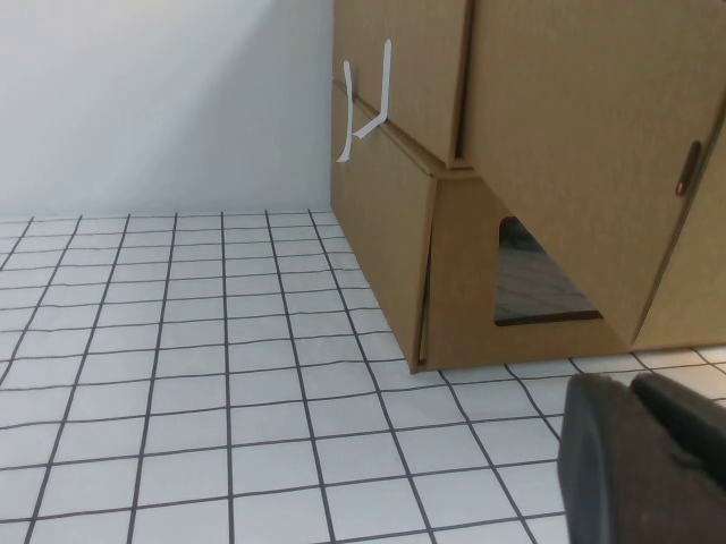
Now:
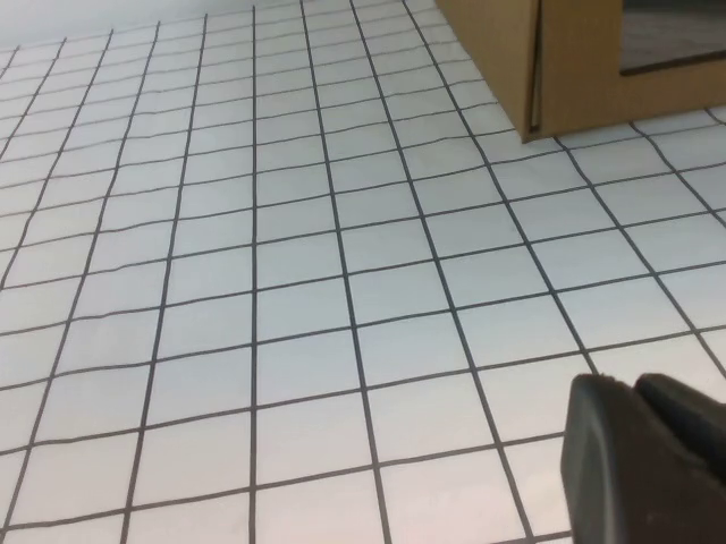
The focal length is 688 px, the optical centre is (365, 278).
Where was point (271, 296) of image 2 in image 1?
[151, 515]
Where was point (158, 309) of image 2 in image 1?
[28, 521]
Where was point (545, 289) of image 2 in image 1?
[422, 526]
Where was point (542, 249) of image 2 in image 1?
[422, 483]
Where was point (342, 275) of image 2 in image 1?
[227, 497]
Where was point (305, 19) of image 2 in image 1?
[223, 232]
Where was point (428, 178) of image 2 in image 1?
[322, 399]
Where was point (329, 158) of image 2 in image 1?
[229, 369]
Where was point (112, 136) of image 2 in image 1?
[14, 326]
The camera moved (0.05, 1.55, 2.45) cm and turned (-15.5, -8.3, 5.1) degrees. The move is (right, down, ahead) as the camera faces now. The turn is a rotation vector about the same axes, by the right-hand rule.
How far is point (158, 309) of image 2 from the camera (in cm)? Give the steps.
Match in image 1: (28, 521)
Lens distortion: small
Without the rotation = (28, 521) rotated by (15.5, 8.3, -5.1) degrees = (172, 339)
Shift in y = 339 - 309 = 30 px
Pixels from centre = 339 - 278 = 61 px
Depth = (focal length · move down - pixels from centre · move ahead) / shift = (688 · 1.55 - 61 · 2.45) / 30 = (1066.4 - 149.45) / 30 = 916.95 / 30 = 30.6 cm
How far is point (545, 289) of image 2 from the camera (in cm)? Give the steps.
Match in image 1: (422, 526)
Lens distortion: small
Without the rotation = (422, 526) rotated by (15.5, 8.3, -5.1) degrees = (532, 323)
Shift in y = 323 - 289 = 34 px
Pixels from centre = 323 - 278 = 45 px
Depth = (focal length · move down - pixels from centre · move ahead) / shift = (688 · 1.55 - 45 · 2.45) / 34 = (1066.4 - 110.25) / 34 = 956.15 / 34 = 28.1 cm
